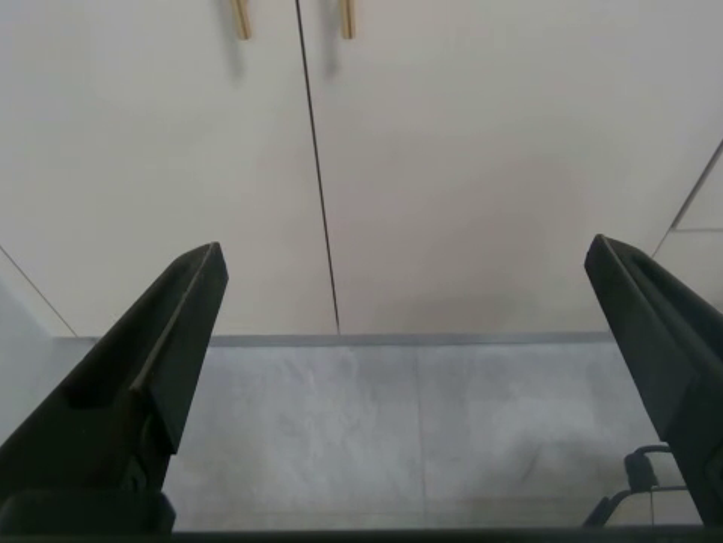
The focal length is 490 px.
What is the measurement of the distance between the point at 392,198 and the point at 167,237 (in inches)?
10.35

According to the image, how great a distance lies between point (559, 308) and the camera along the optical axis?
0.667 metres

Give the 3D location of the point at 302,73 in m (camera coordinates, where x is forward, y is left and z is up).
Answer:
(0.419, 0.051, 0.169)

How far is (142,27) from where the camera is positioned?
1.283 ft

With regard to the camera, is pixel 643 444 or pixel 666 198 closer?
pixel 666 198

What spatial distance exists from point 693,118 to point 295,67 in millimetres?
370

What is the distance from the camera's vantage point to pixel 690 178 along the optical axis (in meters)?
0.502

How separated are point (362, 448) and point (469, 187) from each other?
0.410 metres

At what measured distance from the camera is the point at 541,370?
78.2 cm

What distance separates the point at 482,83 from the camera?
16.70 inches

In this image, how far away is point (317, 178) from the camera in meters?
0.505

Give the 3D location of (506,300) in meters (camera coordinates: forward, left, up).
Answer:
(0.656, -0.194, -0.039)

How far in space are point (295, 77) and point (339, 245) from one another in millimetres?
208

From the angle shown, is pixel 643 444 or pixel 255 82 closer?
pixel 255 82

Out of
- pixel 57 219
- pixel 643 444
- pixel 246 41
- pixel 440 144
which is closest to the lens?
pixel 246 41

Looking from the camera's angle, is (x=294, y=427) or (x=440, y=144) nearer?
(x=440, y=144)

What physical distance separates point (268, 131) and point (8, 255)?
380 mm

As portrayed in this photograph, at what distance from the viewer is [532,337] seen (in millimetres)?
804

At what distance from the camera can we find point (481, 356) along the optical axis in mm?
802

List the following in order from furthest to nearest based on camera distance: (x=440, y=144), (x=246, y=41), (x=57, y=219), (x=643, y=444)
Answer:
(x=643, y=444) → (x=57, y=219) → (x=440, y=144) → (x=246, y=41)

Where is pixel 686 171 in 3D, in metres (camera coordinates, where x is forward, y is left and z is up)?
(0.496, -0.334, 0.103)

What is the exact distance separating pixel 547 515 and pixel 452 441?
6.11 inches

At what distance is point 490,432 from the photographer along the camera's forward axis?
2.353 feet
